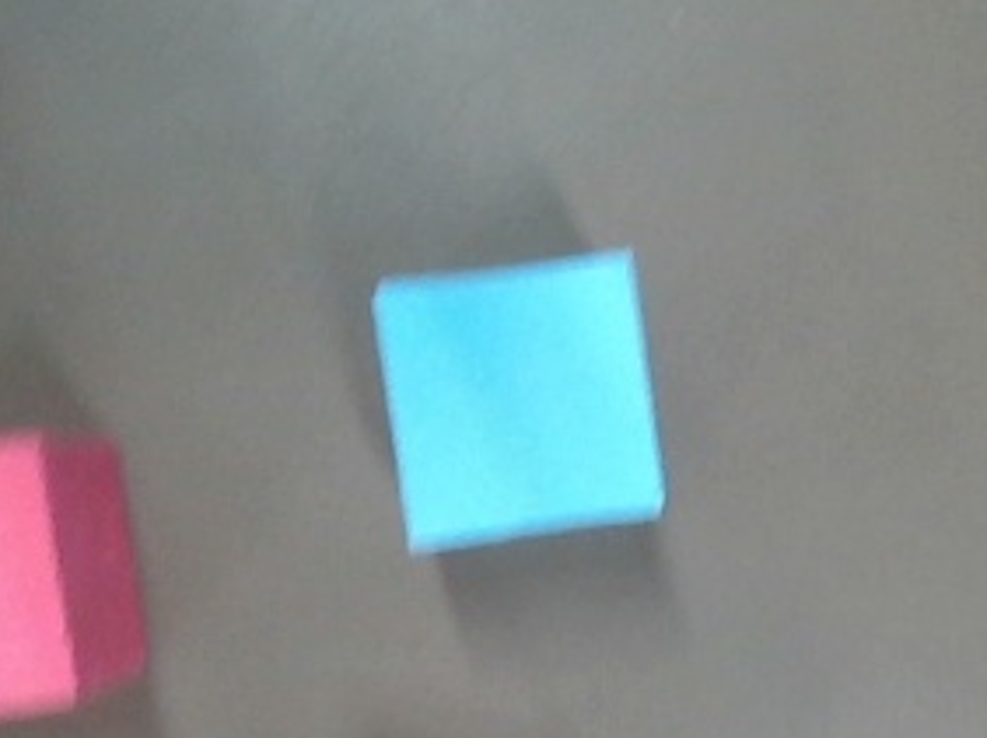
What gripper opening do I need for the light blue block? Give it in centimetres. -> 6.0 centimetres, roughly.
